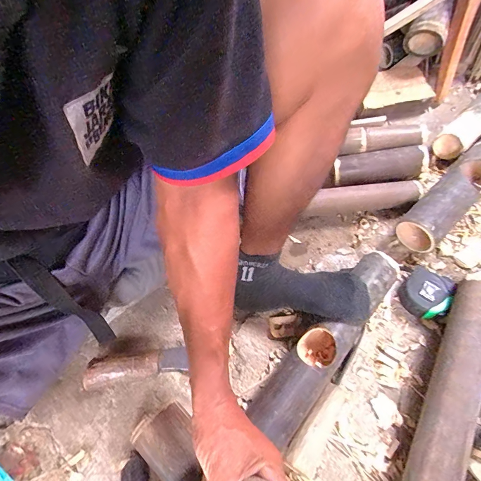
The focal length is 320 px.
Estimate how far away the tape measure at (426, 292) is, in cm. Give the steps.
Edge pixels: (401, 284), (450, 306)
True span ≈ 9.1 cm
Span in pixels = √((450 - 401)² + (306 - 284)²) = 54 px
Distance from the camera = focal length · true span / span in pixels = 320 · 9.1 / 54 = 53.9 cm
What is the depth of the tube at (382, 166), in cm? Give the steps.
Edge pixels: (329, 173), (429, 160)
True span ≈ 21.2 cm
Span in pixels = √((429 - 329)² + (173 - 160)²) = 101 px
Distance from the camera = focal length · true span / span in pixels = 320 · 21.2 / 101 = 67.2 cm
